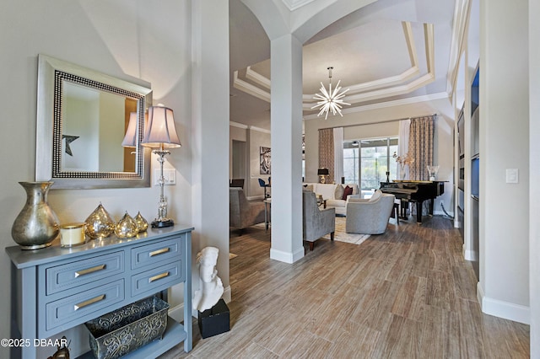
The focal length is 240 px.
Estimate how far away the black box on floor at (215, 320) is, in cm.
176.9
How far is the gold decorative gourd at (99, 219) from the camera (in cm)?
137.2
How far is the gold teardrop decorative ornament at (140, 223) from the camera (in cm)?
149.5
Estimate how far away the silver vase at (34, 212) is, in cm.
112.2
